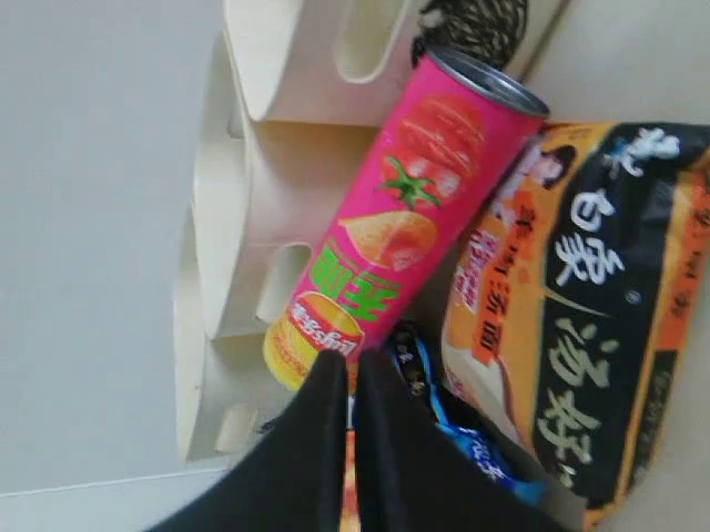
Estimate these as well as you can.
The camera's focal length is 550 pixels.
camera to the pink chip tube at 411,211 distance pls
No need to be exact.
Approx. 274 mm.

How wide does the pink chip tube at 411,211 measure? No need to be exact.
Approx. 62 mm.

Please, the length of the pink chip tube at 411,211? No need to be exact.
Approx. 217 mm.

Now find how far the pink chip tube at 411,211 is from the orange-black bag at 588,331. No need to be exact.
Approx. 102 mm.

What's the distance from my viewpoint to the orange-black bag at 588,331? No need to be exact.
Approx. 209 mm.

